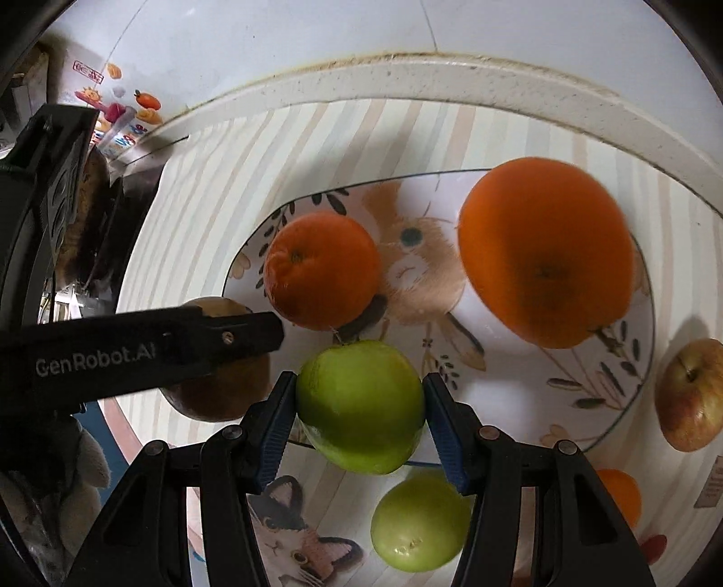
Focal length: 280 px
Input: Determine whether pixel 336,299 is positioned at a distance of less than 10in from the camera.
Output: Yes
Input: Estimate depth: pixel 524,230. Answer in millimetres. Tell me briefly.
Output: Pixel 524,230 has a depth from the camera of 78mm.
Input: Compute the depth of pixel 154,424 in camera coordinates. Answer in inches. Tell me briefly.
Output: The distance from the camera to pixel 154,424 is 9.9in.
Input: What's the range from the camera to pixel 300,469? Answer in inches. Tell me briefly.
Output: In this image, the depth of pixel 300,469 is roughly 6.8in.
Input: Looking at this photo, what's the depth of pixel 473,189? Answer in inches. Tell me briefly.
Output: Pixel 473,189 sits 4.0in from the camera.
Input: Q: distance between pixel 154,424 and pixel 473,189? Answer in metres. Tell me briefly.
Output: Measured point to point, pixel 154,424 and pixel 473,189 are 0.384m apart.
